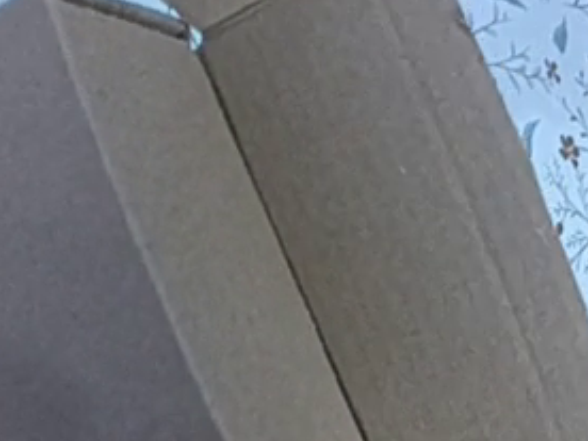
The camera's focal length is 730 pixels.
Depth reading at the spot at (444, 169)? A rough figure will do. 12 centimeters
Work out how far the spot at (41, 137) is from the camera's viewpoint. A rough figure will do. 9 centimeters
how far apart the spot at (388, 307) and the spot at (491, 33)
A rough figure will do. 26 centimeters
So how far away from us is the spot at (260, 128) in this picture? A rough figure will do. 13 centimeters
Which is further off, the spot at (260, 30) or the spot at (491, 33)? The spot at (491, 33)
